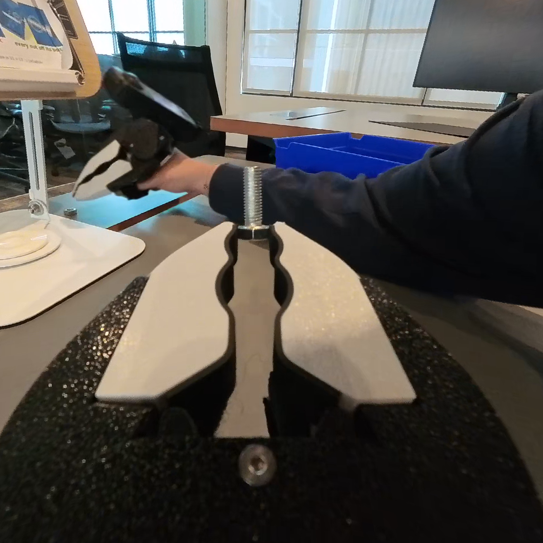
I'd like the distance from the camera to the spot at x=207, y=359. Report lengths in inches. 2.8
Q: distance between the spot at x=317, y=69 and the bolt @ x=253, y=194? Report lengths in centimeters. 431.9
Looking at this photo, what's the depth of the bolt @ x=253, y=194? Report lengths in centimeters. 12.7
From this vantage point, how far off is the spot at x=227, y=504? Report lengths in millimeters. 48
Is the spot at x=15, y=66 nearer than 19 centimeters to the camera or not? no
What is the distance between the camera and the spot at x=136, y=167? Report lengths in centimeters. 36.9
